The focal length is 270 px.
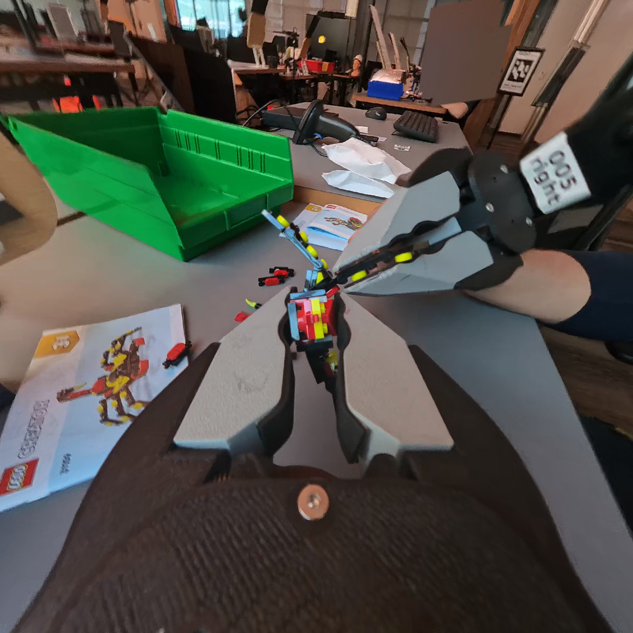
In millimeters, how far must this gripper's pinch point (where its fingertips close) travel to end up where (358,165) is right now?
350

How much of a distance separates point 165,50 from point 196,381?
0.88m

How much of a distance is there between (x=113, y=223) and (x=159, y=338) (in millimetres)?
222

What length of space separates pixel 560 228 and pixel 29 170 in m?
1.31

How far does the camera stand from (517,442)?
185 millimetres

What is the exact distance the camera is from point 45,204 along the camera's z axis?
0.23 m

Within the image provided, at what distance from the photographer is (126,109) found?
0.42 metres

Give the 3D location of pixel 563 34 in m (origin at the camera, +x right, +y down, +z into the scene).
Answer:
(4.031, -4.590, 4.327)

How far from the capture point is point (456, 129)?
1.09 meters

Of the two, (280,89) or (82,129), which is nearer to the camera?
(82,129)

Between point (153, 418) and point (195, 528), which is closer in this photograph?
point (195, 528)

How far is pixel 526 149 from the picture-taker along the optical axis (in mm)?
2071

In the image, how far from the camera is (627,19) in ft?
11.63

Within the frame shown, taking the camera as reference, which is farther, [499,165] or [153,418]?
[499,165]

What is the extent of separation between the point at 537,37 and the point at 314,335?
24.268 feet

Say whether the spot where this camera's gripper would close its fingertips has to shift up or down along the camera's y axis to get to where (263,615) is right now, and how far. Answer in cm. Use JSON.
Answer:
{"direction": "down", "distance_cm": 5.8}

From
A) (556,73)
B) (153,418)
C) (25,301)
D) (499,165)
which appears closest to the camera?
(153,418)

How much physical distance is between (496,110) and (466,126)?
1.25 meters

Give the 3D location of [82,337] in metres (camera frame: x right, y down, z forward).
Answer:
(-0.191, 0.017, 0.217)

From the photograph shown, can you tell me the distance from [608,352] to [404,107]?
82.10 inches

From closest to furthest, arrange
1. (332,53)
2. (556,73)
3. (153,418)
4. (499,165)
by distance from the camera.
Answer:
(153,418)
(499,165)
(556,73)
(332,53)

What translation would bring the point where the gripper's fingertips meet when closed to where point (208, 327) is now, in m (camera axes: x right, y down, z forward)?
(-0.097, 0.025, 0.087)

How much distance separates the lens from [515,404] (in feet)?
0.68

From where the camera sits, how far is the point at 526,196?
18.3 centimetres

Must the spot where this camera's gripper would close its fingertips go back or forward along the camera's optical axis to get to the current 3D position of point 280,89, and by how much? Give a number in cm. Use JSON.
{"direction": "forward", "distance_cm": 320.4}

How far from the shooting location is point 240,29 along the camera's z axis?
4884 mm

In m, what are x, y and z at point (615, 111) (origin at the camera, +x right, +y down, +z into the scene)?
(0.148, -0.101, 0.131)
